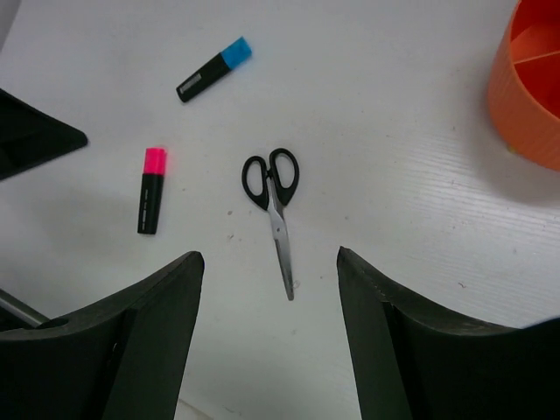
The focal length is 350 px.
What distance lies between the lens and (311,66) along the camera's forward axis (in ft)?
1.262

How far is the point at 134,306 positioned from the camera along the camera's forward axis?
86 millimetres

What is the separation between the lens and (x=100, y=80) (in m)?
0.492

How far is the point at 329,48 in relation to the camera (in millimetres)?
381

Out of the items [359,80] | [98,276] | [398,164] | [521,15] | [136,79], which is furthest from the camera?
[136,79]

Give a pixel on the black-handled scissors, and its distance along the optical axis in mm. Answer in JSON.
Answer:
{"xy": [273, 201], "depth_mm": 366}

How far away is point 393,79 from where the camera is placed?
35.1 centimetres

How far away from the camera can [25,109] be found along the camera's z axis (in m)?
0.255

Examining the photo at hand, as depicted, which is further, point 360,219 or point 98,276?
point 98,276

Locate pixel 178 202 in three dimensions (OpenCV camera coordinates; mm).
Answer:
(-122, -12, 412)

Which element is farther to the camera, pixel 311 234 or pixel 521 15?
pixel 311 234

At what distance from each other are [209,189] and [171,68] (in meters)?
0.181

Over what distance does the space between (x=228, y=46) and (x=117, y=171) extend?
0.214m

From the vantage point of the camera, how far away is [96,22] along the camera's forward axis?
517mm

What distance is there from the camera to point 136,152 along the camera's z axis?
17.59 inches

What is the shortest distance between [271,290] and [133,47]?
15.36 inches

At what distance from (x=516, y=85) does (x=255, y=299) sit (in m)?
0.287

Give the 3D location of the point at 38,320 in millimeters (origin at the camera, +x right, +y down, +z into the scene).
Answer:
(-321, 142, 449)
